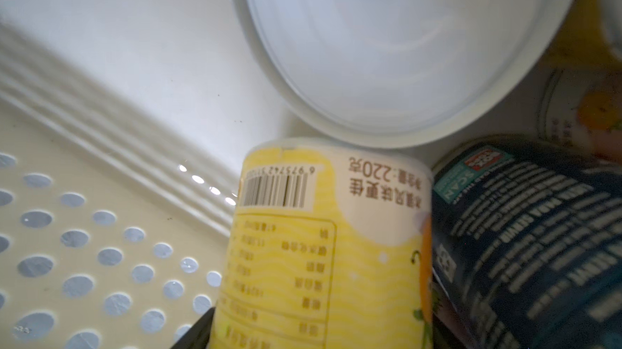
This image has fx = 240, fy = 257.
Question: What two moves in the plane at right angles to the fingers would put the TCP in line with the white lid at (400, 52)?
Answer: 21 millimetres right, then 89 millimetres up

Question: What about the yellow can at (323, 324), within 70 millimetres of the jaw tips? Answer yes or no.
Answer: Yes

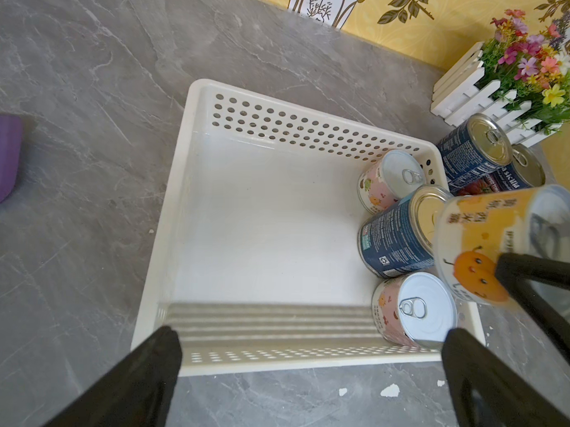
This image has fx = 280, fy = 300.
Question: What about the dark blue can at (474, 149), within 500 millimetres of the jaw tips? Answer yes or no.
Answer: Yes

